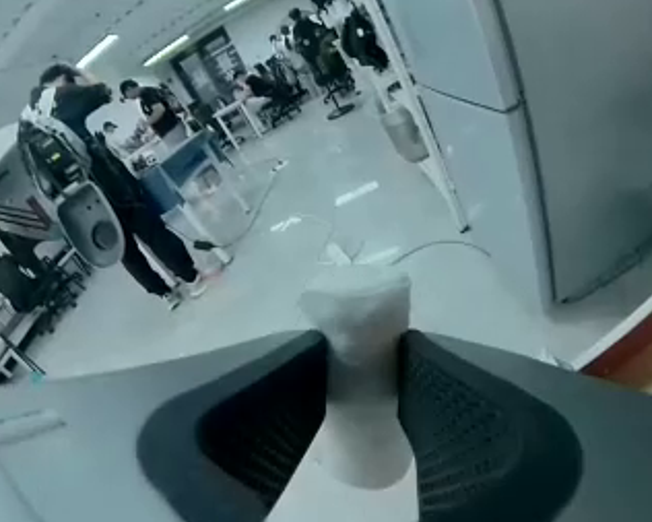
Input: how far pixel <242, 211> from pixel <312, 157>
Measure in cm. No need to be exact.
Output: ~84 cm
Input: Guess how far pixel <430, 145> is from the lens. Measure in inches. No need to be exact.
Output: I'd estimate 41 in.
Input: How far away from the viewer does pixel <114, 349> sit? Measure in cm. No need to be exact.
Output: Somewhere near 224 cm.
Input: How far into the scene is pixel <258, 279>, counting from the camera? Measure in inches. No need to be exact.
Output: About 73 in from the camera.
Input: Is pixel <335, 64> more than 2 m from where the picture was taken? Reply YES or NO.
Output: YES
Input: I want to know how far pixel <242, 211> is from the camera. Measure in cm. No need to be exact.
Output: About 279 cm.
